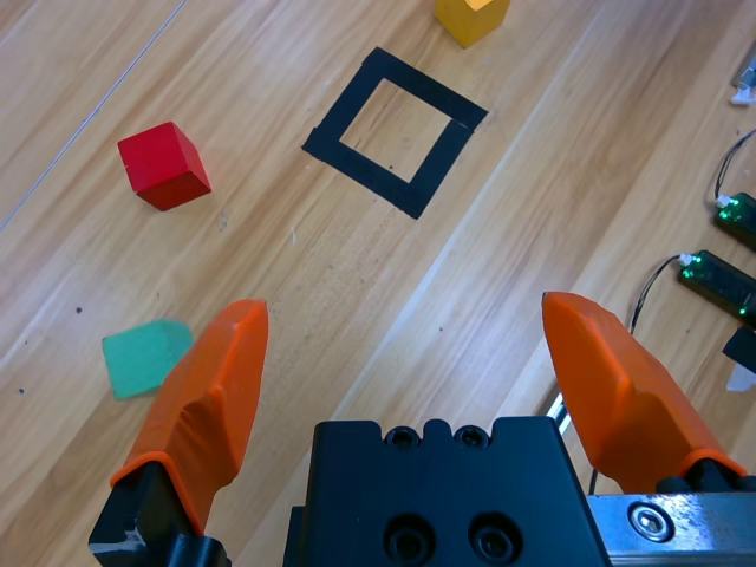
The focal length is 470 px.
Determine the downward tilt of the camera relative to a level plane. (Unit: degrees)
80 degrees
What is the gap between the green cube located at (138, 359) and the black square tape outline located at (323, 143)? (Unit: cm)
15.1 cm
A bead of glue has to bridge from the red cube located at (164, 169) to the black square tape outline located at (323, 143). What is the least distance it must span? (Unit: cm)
7.2 cm
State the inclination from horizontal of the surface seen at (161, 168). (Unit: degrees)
1 degree
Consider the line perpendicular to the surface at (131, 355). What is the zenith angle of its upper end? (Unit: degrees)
1 degree
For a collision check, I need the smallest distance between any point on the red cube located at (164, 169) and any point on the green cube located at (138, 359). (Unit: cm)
8.5 cm
